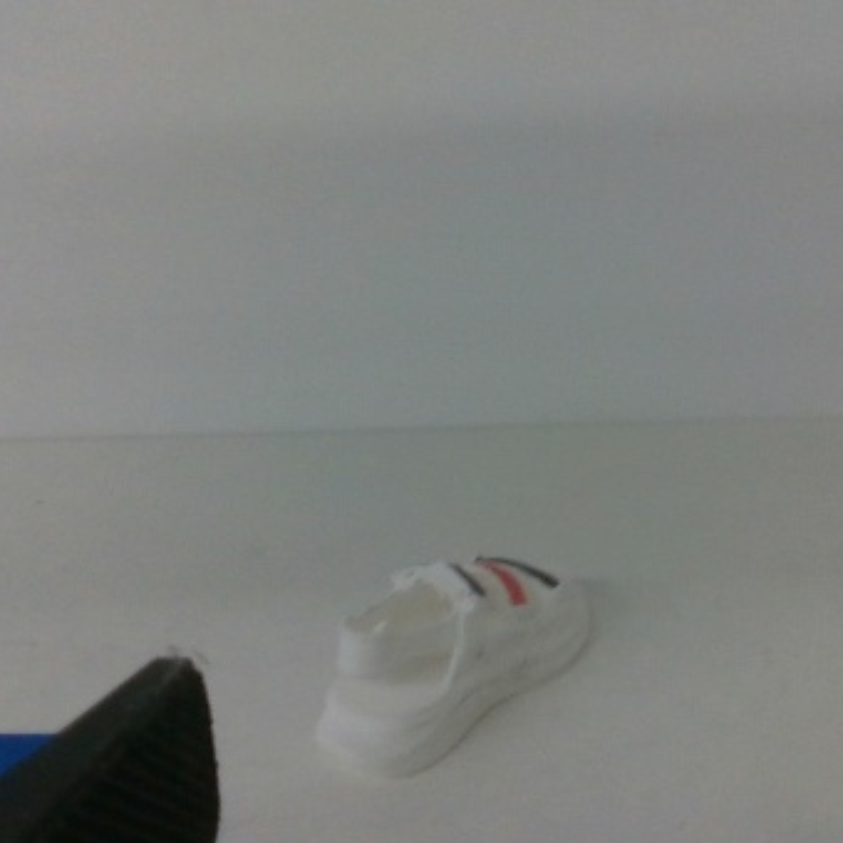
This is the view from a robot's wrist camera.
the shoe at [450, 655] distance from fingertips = 0.310 meters
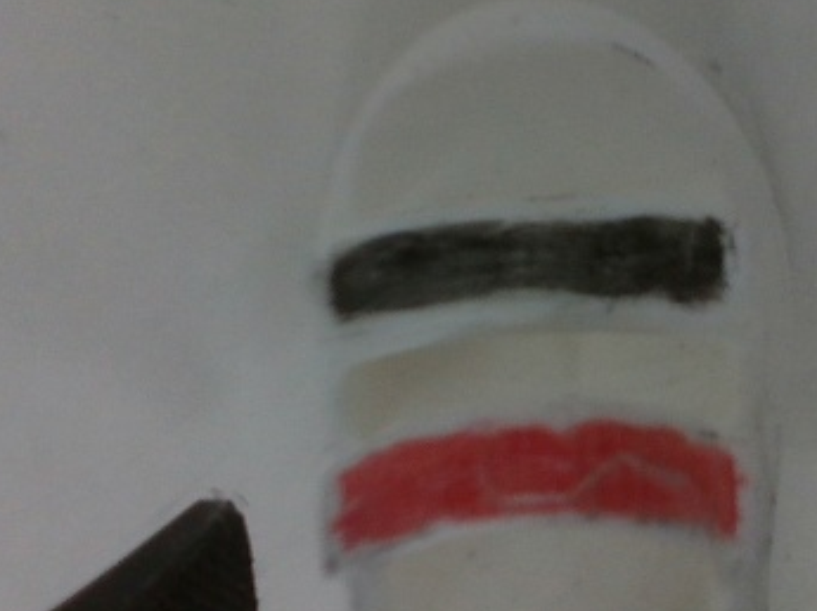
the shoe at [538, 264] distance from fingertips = 0.037 meters
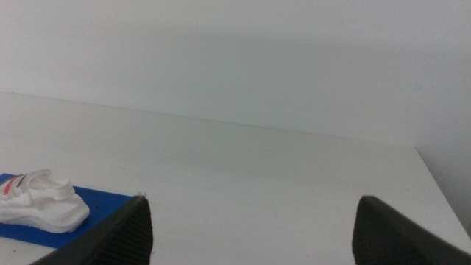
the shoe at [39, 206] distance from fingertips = 0.333 meters
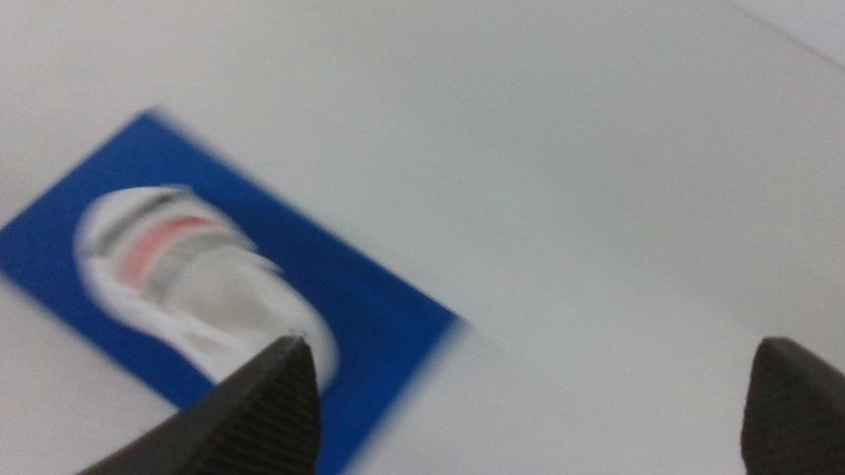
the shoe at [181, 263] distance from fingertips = 0.238 meters
